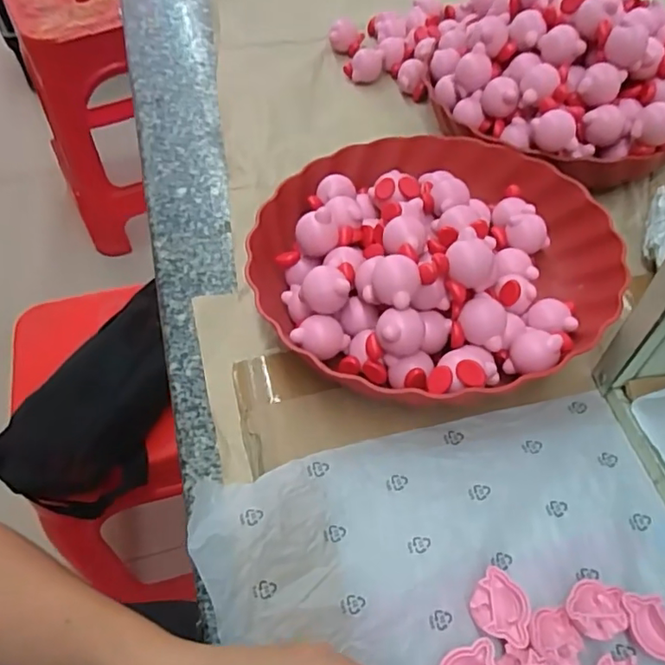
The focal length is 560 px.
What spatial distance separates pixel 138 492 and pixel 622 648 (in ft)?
1.82

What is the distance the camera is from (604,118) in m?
0.44

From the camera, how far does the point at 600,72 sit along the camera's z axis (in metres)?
0.44

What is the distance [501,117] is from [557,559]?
346 millimetres

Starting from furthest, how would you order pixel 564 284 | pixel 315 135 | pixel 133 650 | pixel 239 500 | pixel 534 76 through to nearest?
pixel 315 135, pixel 534 76, pixel 564 284, pixel 239 500, pixel 133 650

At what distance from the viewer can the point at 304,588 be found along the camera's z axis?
0.894 ft

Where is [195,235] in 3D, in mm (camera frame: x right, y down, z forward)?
(-110, -75, 466)

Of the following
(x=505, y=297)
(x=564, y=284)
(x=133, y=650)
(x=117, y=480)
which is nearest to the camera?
(x=133, y=650)

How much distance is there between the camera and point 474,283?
1.107 feet

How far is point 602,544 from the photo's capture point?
28.7cm

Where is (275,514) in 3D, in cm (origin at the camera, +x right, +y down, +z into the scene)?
(-3.0, 9.8, 28.9)

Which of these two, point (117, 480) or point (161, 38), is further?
point (161, 38)

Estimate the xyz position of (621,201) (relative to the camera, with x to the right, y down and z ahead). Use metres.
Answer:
(0.244, -0.107, 0.473)

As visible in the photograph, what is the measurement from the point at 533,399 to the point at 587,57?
0.949 feet

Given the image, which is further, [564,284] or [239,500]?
[564,284]

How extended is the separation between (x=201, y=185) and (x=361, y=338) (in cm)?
23.9

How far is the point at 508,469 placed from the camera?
309 mm

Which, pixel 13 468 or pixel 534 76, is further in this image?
pixel 13 468

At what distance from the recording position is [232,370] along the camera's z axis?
0.37 metres

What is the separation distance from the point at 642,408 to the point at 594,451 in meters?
0.04

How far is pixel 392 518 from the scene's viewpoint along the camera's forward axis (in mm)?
292

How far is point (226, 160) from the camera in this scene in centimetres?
52.0

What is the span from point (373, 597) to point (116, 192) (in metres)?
1.44
